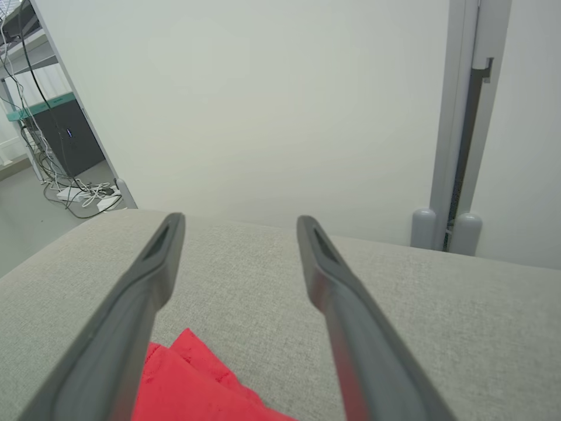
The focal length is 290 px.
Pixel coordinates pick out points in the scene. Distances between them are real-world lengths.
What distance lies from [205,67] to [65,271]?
0.486m

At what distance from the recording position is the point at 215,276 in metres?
0.325

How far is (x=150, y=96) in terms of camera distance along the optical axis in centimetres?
71.5

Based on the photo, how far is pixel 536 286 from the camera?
0.276m

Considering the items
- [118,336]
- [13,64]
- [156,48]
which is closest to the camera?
[118,336]

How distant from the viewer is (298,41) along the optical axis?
0.505m

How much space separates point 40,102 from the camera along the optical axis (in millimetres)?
1327

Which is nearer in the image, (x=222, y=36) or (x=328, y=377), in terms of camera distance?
(x=328, y=377)

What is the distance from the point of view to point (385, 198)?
60.2cm

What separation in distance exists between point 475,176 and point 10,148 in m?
2.869

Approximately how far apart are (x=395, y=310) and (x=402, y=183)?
36.3 cm

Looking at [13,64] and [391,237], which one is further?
[13,64]

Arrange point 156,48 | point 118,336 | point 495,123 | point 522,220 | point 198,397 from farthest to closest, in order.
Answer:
1. point 156,48
2. point 522,220
3. point 495,123
4. point 198,397
5. point 118,336

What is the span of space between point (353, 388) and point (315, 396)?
0.171 meters

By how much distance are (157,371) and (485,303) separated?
0.903 ft

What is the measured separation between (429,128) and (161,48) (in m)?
0.582

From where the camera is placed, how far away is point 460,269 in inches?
12.01

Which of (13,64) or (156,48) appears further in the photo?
(13,64)

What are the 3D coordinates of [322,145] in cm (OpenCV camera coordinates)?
(8.4, -13.3, 59.8)

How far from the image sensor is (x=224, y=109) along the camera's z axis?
643 mm

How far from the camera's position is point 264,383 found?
21.6 cm

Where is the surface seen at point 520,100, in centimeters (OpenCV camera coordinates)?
(34.0, -15.7, 43.4)

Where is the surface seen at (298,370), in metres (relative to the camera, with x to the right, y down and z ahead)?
(0.014, 0.123, 0.222)
